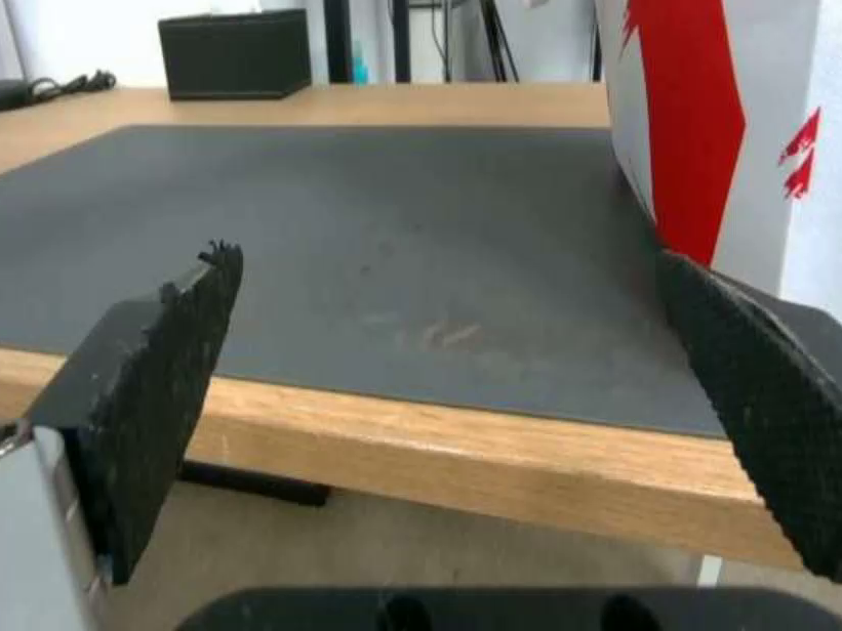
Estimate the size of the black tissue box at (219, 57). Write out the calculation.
True size ≈ 22.7 cm
Opposite edges: (165, 61), (309, 52)
Size in the image = sqrt((309 - 165)^2 + (61 - 52)^2) = 144 px
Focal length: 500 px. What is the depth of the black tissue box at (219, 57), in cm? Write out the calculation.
Depth = focal length * true size / size in the image = 500 * 22.7 / 144 = 78.8 cm
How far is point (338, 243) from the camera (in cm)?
35.4
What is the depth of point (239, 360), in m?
0.258
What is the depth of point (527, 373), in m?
0.239
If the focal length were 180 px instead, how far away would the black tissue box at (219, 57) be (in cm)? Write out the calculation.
Depth = focal length * true size / size in the image = 180 * 22.7 / 144 = 28.4 cm
